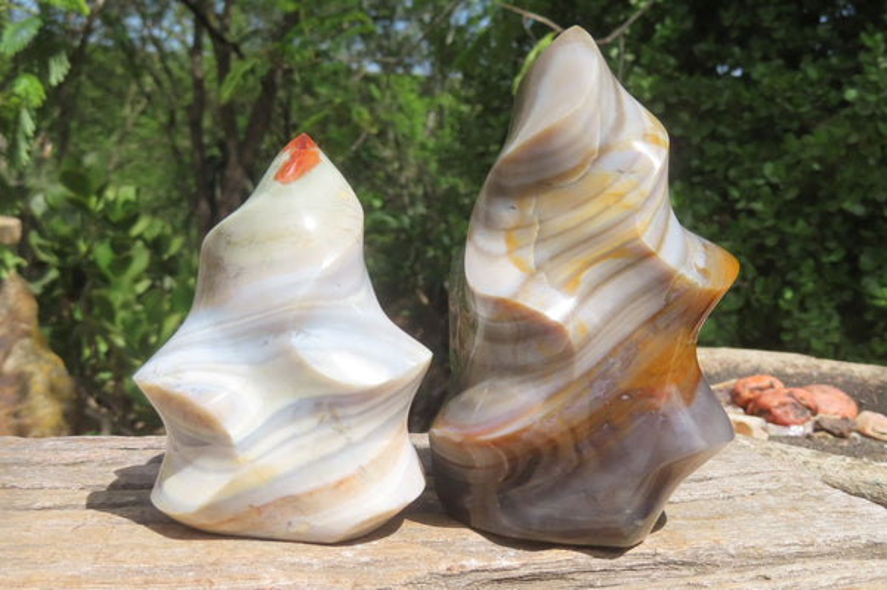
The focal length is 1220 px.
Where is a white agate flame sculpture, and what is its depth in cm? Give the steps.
Pixel: (577, 324)
Edge pixels: (568, 541), (590, 40)
Size in the image = sqrt((590 - 568)^2 + (541 - 40)^2) = 501 px
True size: about 15.3 cm
Depth = focal length * true size / size in the image = 1220 * 15.3 / 501 = 37.3 cm
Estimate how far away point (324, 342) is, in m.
0.371
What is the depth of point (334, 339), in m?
0.372
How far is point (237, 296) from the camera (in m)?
0.373
